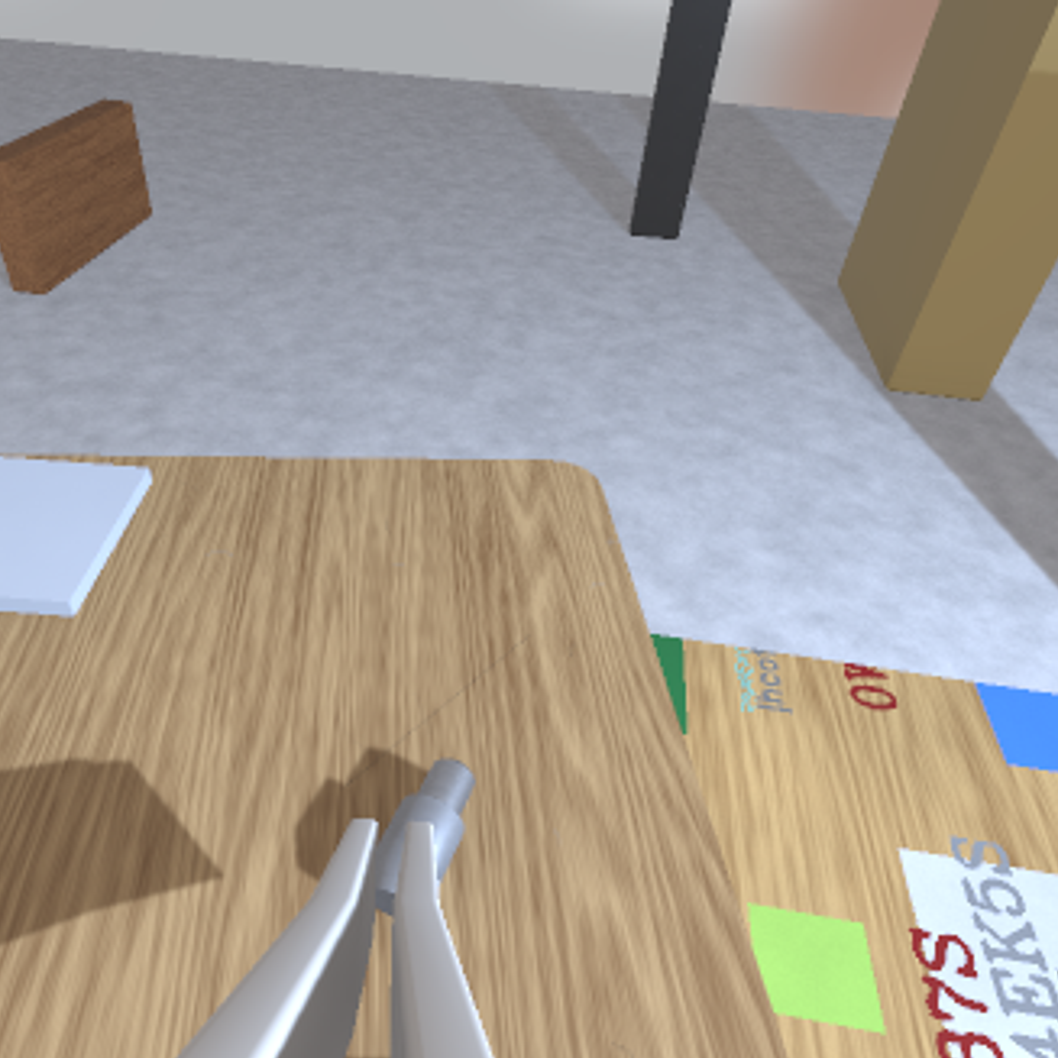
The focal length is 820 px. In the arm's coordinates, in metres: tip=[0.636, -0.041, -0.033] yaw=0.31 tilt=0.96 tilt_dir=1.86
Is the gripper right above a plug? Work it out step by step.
Plug: pixel (435, 807)
Going straight down, the gripper lands at: (391, 972)
Offset right in the image ≈ 0.007 m
Offset up in the image ≈ 0.029 m
Image right, in the arm's axes = (cos(yaw), sin(yaw)) = (cos(0.31), sin(0.31)) = (0.952, 0.305)
Image up, in the arm's axes = (-sin(yaw), cos(yaw)) = (-0.305, 0.952)
Move = offset right · image right + offset up · image up = 0.007 · (0.952, 0.305) + 0.029 · (-0.305, 0.952) = (-0.002, 0.030) m
New position = tip + move = (0.636, -0.041) + (-0.002, 0.030) = (0.634, -0.011) m
Length of the move = √((-0.002)² + 0.030²) = 0.030 m
Lined up (within 0.02 m)? 0.030 ≥ 0.02, so no
